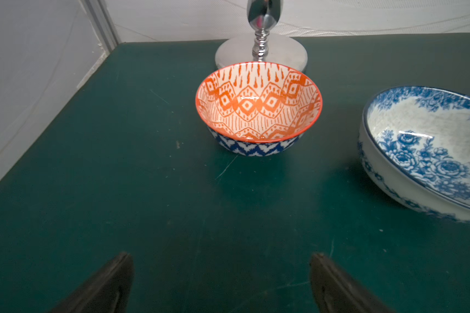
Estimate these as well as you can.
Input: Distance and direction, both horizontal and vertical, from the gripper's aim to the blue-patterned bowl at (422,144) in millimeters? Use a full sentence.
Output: Getting the TCP in line with the blue-patterned bowl at (422,144) takes 200 mm to the right and 18 mm up.
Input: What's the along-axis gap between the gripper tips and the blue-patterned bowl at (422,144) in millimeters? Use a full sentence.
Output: The along-axis distance from the fingertips to the blue-patterned bowl at (422,144) works out to 107 mm.
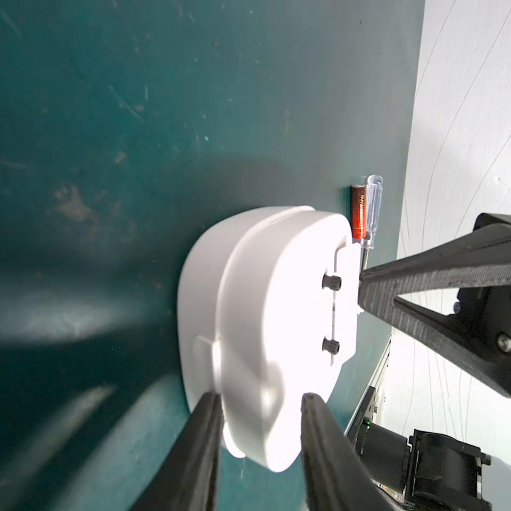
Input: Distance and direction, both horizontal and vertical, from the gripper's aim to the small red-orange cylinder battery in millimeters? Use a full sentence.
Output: Getting the TCP in line with the small red-orange cylinder battery takes 87 mm to the right and 15 mm up.
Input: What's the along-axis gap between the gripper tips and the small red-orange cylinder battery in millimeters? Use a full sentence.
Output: The along-axis distance from the fingertips to the small red-orange cylinder battery works out to 193 mm.
